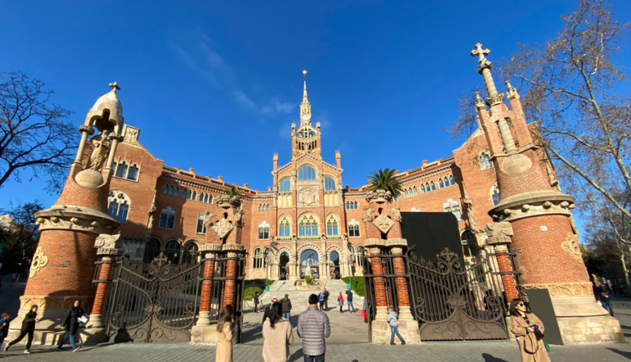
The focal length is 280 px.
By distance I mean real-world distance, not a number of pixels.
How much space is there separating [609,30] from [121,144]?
3949 centimetres

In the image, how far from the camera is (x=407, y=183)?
38.6m

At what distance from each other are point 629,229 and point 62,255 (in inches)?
1603

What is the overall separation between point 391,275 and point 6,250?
40947 mm

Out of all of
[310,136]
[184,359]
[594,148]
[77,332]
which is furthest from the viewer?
[310,136]

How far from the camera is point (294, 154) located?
46.5 m

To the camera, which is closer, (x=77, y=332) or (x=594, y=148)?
(x=77, y=332)

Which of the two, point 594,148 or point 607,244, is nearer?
point 594,148

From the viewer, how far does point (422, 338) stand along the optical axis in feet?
27.7

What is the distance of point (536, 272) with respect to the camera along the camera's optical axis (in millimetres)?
8781

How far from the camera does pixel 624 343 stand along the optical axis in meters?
7.87

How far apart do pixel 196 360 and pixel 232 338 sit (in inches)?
123

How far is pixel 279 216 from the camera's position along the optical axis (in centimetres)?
4172

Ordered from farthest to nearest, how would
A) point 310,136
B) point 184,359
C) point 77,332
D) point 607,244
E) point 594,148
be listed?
point 310,136 > point 607,244 > point 594,148 > point 77,332 > point 184,359

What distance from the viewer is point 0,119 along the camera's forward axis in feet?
40.4

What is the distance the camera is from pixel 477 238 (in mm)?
28609

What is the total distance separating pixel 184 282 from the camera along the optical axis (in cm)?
881

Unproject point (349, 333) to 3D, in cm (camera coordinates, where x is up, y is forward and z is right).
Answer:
(-635, 1157, 142)

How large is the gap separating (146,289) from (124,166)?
2812cm

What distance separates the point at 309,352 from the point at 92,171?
35.6 ft

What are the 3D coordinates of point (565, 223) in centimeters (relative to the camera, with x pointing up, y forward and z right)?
(-139, 905, 818)

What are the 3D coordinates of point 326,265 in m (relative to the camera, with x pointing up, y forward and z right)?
(-11.68, 38.16, 1.53)
